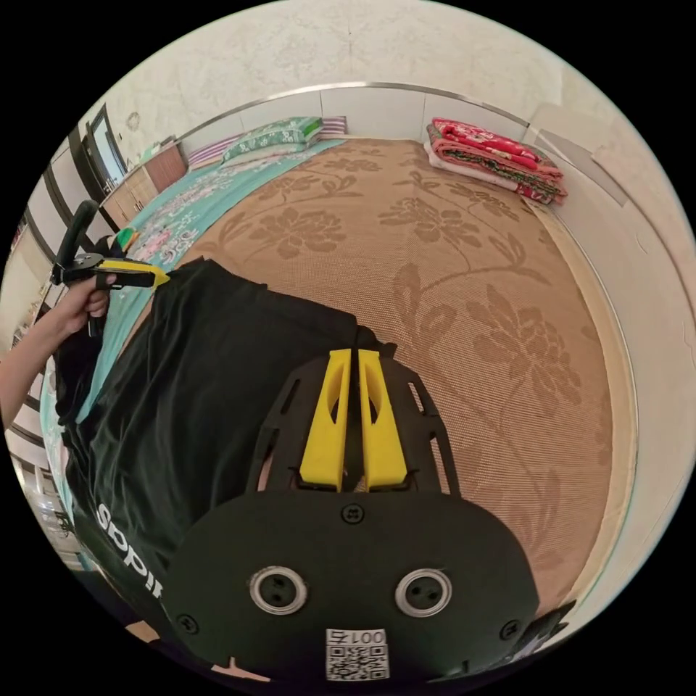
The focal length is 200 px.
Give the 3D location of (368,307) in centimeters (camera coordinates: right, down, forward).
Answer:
(2.3, -5.9, 24.6)

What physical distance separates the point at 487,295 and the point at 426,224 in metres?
0.177

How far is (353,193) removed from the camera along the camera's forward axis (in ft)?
1.248

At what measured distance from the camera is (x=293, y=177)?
1.521 ft

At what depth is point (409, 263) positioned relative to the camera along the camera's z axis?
0.895ft

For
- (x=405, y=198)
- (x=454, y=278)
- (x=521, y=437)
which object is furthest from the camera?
(x=405, y=198)

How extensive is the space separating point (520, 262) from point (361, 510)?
448 millimetres

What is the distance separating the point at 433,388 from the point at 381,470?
16.7 centimetres

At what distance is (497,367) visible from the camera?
20.8 centimetres

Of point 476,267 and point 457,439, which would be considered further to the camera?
point 476,267

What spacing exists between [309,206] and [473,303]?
0.382 m

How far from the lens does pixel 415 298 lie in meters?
0.249

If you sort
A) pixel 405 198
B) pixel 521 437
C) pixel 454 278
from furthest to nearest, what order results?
pixel 405 198 → pixel 454 278 → pixel 521 437

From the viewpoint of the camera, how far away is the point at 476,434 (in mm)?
184

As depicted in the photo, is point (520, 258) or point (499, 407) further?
point (520, 258)

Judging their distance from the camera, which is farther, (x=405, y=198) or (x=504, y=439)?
(x=405, y=198)

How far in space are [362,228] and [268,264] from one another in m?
0.173

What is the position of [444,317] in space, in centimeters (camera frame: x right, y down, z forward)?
(11.9, -4.7, 23.7)

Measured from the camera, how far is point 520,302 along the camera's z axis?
241 mm

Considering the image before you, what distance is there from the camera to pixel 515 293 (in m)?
0.248

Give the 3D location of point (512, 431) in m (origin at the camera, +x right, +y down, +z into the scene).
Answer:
(0.188, 0.088, 0.179)

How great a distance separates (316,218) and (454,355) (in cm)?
35.3

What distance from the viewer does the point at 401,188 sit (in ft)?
1.250
